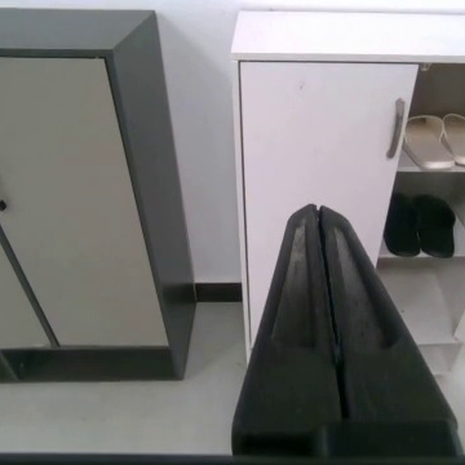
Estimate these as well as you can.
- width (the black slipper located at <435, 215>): 2.8 in
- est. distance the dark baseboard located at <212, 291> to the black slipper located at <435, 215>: 23.7 in
